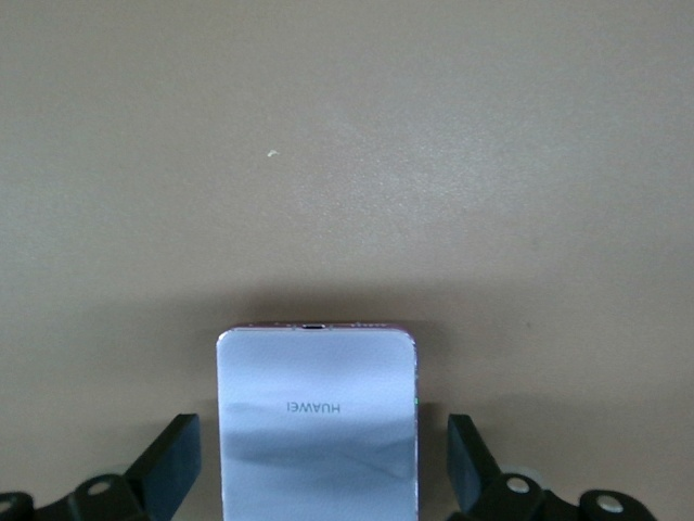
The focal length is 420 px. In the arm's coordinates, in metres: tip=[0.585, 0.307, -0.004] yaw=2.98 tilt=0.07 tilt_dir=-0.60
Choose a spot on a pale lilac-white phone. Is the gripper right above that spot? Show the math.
Pale lilac-white phone: at (317, 424)
Going straight down, the gripper lands at: (324, 424)
Offset right in the image ≈ -0.001 m
Offset up in the image ≈ 0.005 m
Image right, in the arm's axes = (cos(yaw), sin(yaw)) = (cos(2.98), sin(2.98)) = (-0.987, 0.161)
Image up, in the arm's axes = (-sin(yaw), cos(yaw)) = (-0.161, -0.987)
Move = offset right * image right + offset up * image up = -0.001 * (-0.987, 0.161) + 0.005 * (-0.161, -0.987) = (0.000, -0.005) m
New position = tip + move = (0.585, 0.307) + (0.000, -0.005) = (0.585, 0.302) m
Distance to move = sqrt(0.000^2 + (-0.005)^2) = 0.005 m
Lined up (within 0.02 m)? 0.005 < 0.02, so yes
